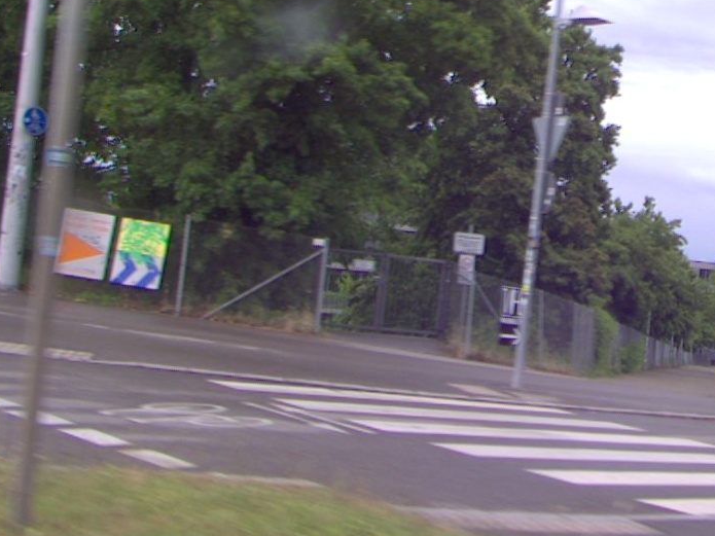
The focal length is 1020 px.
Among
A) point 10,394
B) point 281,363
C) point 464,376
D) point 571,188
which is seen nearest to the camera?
point 10,394

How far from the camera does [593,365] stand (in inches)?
965

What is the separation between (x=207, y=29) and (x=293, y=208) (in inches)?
116

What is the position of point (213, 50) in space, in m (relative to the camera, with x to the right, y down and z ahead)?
(-2.12, -3.22, 16.66)

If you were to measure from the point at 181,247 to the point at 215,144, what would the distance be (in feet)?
5.48

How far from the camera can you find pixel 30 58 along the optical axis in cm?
1728

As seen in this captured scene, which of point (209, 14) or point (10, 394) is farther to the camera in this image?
point (209, 14)

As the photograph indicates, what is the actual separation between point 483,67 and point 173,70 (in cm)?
529

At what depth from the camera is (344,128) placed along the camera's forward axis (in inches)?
712

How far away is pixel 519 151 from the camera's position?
31326 millimetres

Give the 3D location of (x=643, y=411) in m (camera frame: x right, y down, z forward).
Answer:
(4.00, 1.97, 13.92)

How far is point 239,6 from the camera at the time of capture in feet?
53.3

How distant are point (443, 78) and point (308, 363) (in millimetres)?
8641

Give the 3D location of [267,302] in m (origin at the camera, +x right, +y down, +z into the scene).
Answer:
(-1.46, 0.58, 18.65)

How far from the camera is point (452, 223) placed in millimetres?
30639

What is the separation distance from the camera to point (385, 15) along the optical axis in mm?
17703

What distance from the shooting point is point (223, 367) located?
12345 mm

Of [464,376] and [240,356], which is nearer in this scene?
[240,356]

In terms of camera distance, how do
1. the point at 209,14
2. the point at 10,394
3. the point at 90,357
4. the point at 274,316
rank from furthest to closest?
the point at 274,316
the point at 209,14
the point at 90,357
the point at 10,394

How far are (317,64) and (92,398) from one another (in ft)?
28.9

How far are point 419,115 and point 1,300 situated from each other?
8821 mm

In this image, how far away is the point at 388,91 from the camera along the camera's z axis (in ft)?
58.6

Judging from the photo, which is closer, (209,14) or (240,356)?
(240,356)
